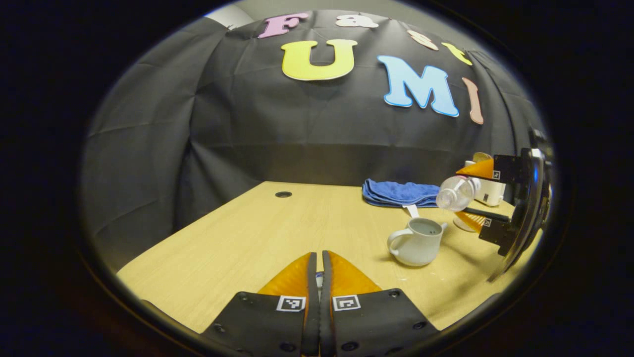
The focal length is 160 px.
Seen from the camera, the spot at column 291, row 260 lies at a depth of 8.6 in.
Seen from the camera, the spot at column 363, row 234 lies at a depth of 12.0 in.
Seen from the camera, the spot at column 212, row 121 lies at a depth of 22.1 in.
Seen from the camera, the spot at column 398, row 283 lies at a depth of 6.2 in.
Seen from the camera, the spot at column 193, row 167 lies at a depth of 24.4 in.
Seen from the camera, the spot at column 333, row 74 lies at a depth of 19.4 in.
